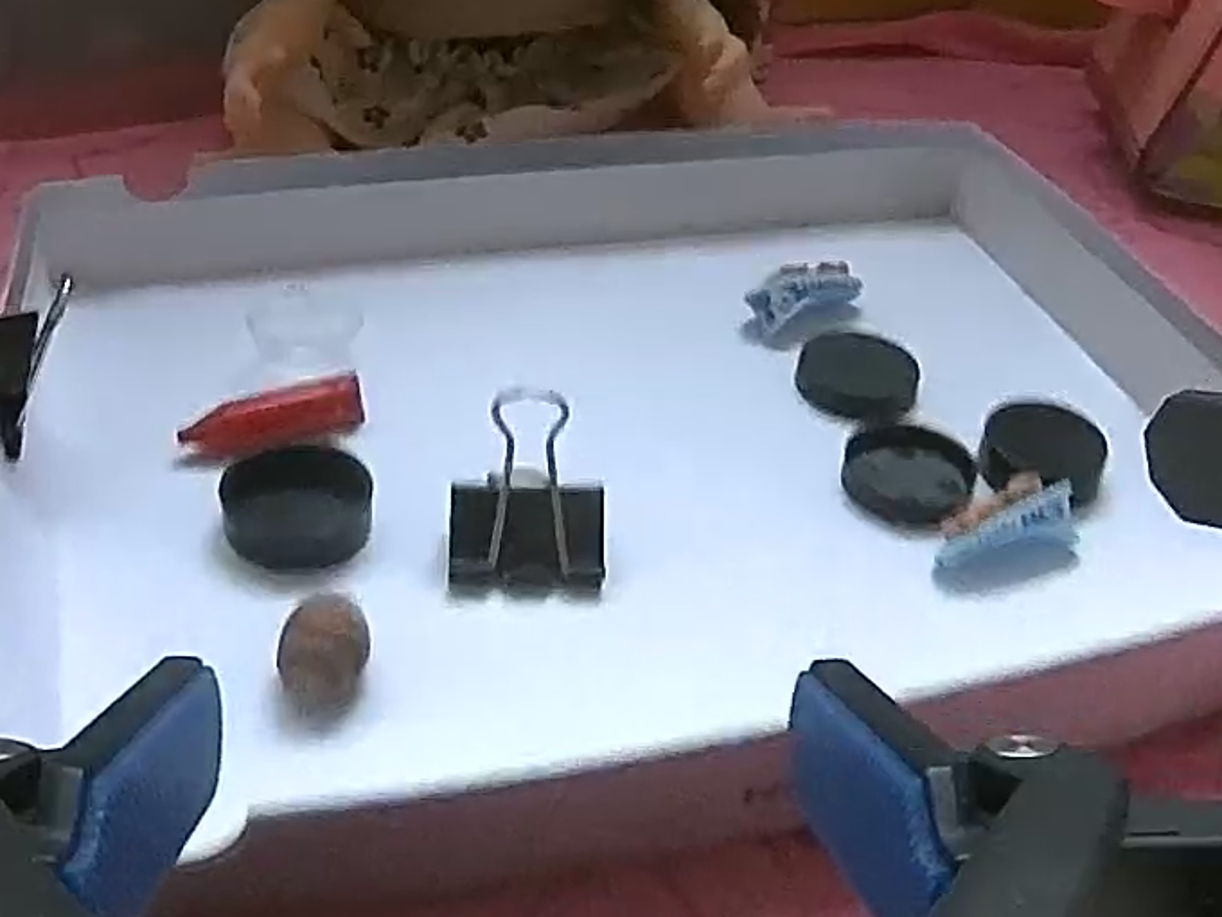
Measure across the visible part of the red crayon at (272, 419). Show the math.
Actual size ~ 4.5 cm
Edges: (179, 440), (361, 399)
Size in pixels = sqrt((361 - 179)**2 + (440 - 399)**2) = 187 px
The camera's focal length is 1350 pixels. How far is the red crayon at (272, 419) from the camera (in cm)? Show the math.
Depth = focal length * actual size / size in pixels = 1350 * 4.5 / 187 = 32.5 cm
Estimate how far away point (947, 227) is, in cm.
43.1
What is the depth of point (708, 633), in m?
0.276
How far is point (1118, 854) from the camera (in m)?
0.086
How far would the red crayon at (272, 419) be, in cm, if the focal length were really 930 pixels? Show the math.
Depth = focal length * actual size / size in pixels = 930 * 4.5 / 187 = 22.4 cm
